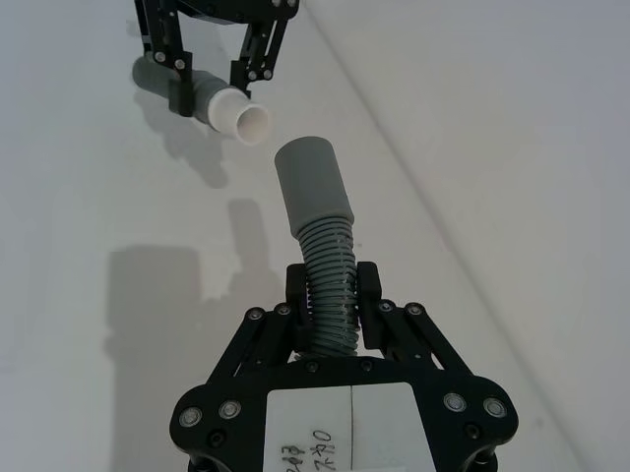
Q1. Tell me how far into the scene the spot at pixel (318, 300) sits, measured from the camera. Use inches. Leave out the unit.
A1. 6.2

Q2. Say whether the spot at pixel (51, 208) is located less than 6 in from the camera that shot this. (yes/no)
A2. no

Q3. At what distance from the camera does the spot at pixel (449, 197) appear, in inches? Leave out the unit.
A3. 18.5

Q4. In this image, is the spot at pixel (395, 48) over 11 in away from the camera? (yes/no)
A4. yes

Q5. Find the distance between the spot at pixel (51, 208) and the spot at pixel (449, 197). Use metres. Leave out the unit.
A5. 0.401

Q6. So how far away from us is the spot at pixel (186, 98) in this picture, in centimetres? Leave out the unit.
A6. 20.4

